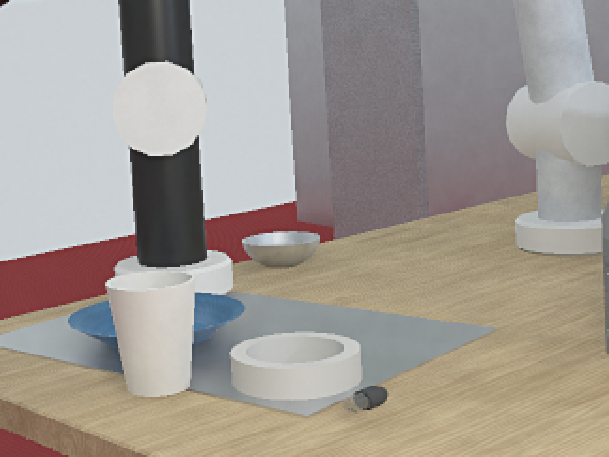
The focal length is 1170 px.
The spot at (x=405, y=108) — depth, in feet? Reply in plain English. -> Maybe 8.9 feet.
The cup at (x=155, y=330) — depth, in feet? Reply in plain English. -> Maybe 2.9 feet.
The spot at (x=561, y=192) — depth, in feet? Reply in plain English. -> Maybe 4.4 feet.
